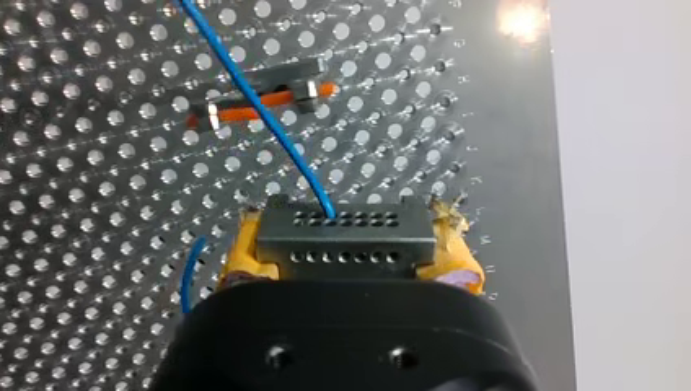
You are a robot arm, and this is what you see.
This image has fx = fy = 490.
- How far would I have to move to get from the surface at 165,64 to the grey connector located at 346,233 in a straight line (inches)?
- Roughly 8.2in.
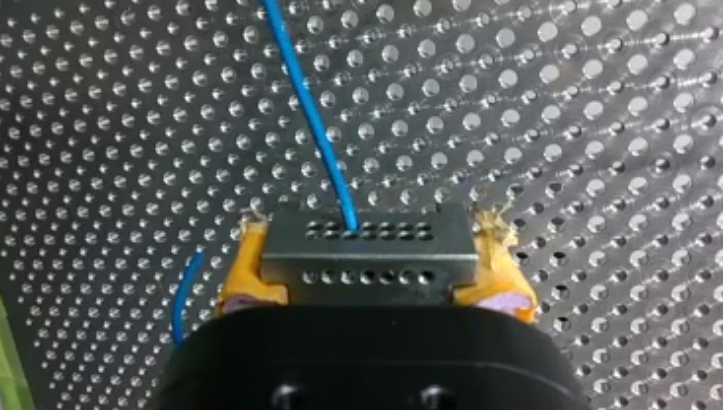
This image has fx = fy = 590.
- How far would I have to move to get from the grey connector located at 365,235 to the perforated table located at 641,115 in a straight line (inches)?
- Roughly 8.7in.
